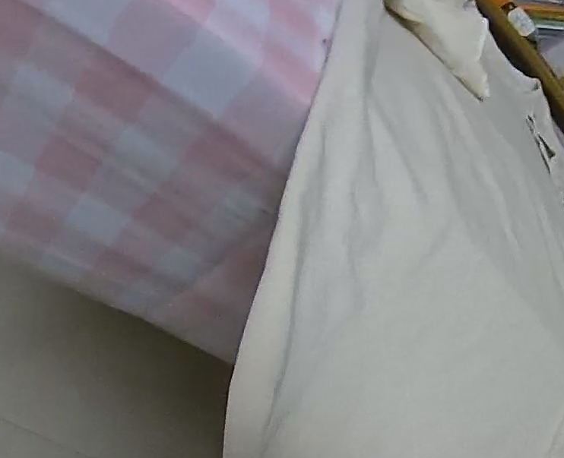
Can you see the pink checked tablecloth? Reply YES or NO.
YES.

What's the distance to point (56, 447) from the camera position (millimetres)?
762 mm.

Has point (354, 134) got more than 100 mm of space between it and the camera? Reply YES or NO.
YES.

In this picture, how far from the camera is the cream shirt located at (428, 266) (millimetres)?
230 mm.

